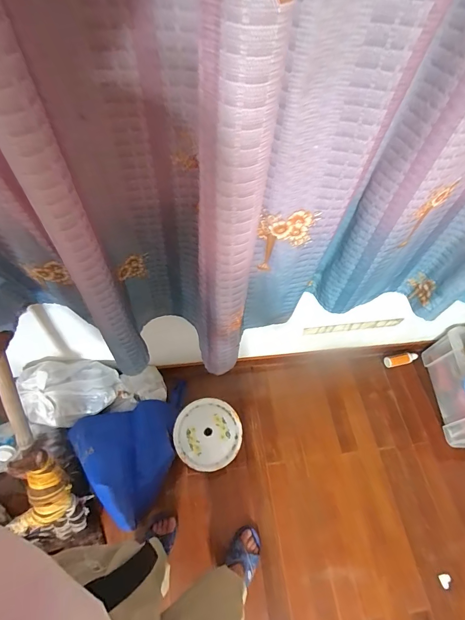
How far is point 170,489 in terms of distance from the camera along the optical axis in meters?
1.043

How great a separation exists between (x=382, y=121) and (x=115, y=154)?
343mm

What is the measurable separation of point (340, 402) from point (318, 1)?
48.50 inches

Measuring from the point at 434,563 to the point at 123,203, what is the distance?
138.9 cm

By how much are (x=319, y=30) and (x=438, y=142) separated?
0.750 ft

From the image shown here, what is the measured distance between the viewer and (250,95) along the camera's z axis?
0.261 m

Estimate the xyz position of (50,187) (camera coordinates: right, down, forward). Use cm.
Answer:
(-18.3, -12.4, 32.1)

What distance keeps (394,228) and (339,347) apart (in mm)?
843

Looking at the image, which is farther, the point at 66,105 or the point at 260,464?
the point at 260,464

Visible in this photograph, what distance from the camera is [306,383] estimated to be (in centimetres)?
129.6

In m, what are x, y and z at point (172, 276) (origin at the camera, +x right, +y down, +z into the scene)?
(-0.128, -0.072, 0.687)

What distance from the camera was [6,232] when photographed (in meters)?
0.525

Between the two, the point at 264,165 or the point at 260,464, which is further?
the point at 260,464

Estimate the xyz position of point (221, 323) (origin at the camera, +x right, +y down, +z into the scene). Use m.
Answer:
(-0.018, 0.022, 0.542)

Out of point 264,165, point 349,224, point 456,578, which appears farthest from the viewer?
point 456,578

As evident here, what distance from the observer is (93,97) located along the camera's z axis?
1.217 feet

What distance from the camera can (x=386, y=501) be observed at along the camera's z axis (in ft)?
3.556

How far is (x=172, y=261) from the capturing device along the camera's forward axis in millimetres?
647

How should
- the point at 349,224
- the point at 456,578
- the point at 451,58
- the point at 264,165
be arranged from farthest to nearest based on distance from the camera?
the point at 456,578 > the point at 349,224 > the point at 451,58 > the point at 264,165

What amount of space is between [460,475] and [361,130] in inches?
54.27

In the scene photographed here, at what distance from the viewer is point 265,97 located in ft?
0.864

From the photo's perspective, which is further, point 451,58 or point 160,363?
point 160,363

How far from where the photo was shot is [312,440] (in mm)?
1184
